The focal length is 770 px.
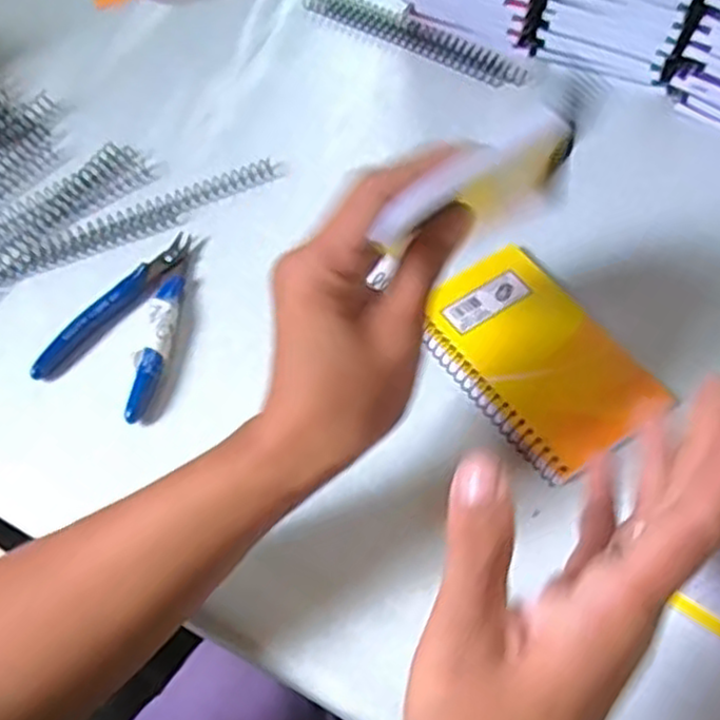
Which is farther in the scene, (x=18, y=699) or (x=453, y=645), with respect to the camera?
(x=18, y=699)

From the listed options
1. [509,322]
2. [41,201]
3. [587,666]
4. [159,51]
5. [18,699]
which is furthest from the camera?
[159,51]

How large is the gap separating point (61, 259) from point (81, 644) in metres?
0.266

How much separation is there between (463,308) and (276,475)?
0.611 ft

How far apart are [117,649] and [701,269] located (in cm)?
37.8

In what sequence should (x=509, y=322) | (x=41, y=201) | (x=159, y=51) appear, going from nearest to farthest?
1. (x=509, y=322)
2. (x=41, y=201)
3. (x=159, y=51)

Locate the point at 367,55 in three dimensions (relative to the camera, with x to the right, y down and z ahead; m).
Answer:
(0.005, -0.218, 0.559)

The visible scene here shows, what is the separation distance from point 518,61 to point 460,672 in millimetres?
462

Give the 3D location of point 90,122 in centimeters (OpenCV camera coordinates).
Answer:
(-18.4, -16.2, 53.0)

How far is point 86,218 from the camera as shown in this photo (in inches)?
19.08

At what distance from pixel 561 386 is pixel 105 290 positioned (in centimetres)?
26.5

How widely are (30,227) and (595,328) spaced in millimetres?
348

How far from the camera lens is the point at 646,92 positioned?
524mm

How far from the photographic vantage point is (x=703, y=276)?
0.456m

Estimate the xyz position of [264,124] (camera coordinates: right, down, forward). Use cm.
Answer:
(-6.4, -15.7, 52.0)

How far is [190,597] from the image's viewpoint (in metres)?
0.300

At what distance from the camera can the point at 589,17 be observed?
51.6cm

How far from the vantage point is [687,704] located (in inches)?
12.79

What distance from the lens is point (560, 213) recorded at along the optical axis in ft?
1.557

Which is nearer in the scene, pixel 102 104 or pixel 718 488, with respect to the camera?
pixel 718 488

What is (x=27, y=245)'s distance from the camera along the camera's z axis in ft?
1.566

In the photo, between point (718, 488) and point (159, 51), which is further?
point (159, 51)

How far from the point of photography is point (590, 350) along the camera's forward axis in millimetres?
413
